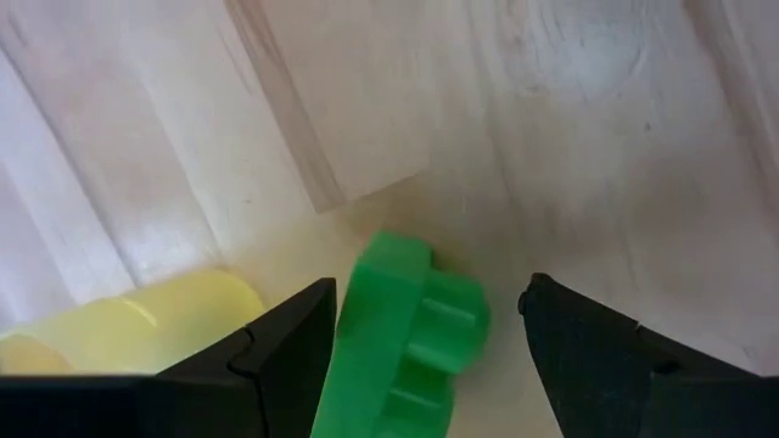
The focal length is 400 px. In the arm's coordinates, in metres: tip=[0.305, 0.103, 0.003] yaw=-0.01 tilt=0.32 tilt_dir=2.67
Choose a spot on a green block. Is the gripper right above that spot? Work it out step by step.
Green block: pixel (412, 329)
Where the gripper would land: (429, 291)
Error right in the image ~ -0.002 m
Error up in the image ~ -0.006 m
Image right, in the arm's axes = (cos(yaw), sin(yaw)) = (cos(-0.01), sin(-0.01)) = (1.000, -0.010)
Image up, in the arm's axes = (-sin(yaw), cos(yaw)) = (0.010, 1.000)
Move = error right * image right + error up * image up = -0.002 * (1.000, -0.010) + (-0.006) * (0.010, 1.000) = (-0.002, -0.006) m
Goal = tip + move = (0.305, 0.103) + (-0.002, -0.006) = (0.303, 0.097) m
Distance to move = sqrt((-0.002)**2 + (-0.006)**2) = 0.006 m
Lined up (within 0.02 m)? 0.006 < 0.02, so yes
